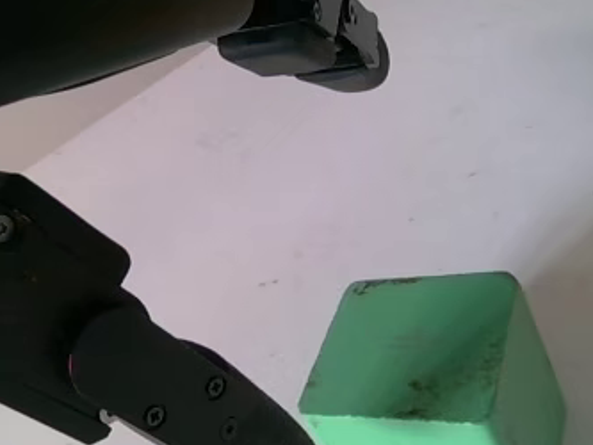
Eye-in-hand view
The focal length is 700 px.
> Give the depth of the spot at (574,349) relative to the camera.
206 mm
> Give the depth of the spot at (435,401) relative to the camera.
152 mm
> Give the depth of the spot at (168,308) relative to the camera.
288 mm
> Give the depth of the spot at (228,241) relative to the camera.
305 mm
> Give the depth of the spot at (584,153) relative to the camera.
261 mm
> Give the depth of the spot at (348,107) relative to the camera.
346 mm
